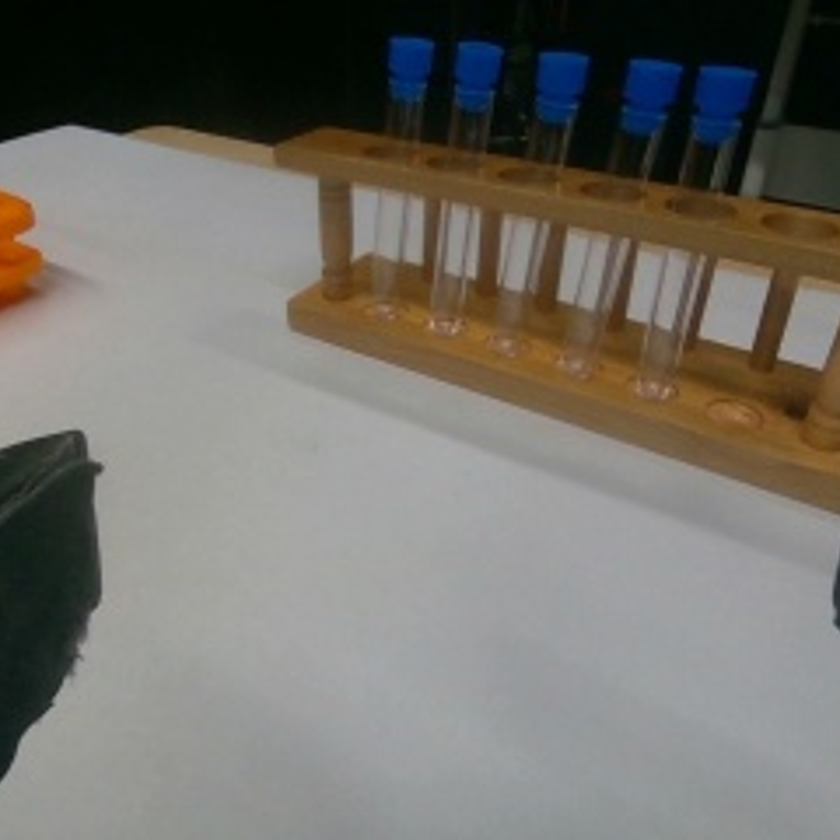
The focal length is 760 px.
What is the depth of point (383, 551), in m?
0.240
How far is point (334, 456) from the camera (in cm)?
27.9
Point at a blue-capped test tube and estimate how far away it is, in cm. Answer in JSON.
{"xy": [561, 64], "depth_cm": 24.6}
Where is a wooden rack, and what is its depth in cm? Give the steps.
Position in the image: (771, 421)
Edges: (584, 424), (627, 183)
Span in pixels = √((627 - 584)² + (424 - 183)²) = 245 px
Actual span ≈ 8.8 cm
Distance from the camera = focal length · actual span / span in pixels = 760 · 8.8 / 245 = 27.3 cm
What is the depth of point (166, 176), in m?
0.546
